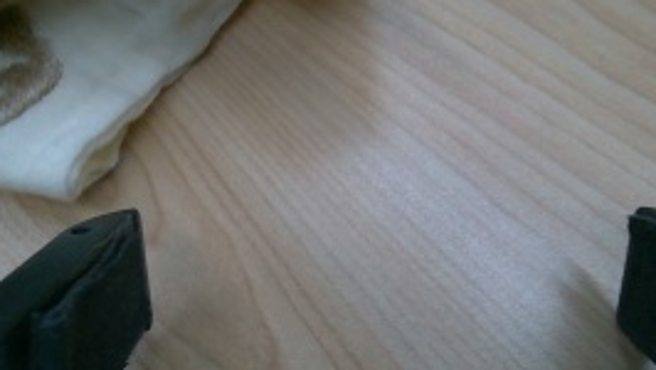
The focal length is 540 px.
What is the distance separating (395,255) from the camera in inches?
4.16

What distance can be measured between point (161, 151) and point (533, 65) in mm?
88

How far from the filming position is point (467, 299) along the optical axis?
101mm

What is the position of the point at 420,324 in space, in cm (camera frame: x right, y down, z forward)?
(1.7, 2.6, 9.9)

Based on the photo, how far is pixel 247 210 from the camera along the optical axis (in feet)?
0.365

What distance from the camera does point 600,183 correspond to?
112mm

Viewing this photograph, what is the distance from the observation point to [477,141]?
117 mm

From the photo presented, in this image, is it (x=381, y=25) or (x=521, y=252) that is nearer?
(x=521, y=252)

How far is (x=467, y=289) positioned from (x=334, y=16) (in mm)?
76

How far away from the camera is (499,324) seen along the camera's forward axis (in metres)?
0.099

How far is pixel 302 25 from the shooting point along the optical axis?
0.135 meters

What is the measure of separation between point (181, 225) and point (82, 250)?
0.130ft

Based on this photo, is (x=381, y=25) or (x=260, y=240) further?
(x=381, y=25)

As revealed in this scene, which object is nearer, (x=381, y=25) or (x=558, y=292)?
(x=558, y=292)

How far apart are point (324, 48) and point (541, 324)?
0.259ft

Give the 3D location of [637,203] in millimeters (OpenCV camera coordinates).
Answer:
(64, 4, 109)

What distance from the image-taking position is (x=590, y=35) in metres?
0.130

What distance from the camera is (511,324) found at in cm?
9.9

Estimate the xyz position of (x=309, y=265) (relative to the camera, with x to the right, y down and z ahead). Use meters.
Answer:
(-0.004, 0.016, 0.105)

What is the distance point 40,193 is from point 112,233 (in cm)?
4.4

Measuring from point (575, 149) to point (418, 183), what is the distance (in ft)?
0.117
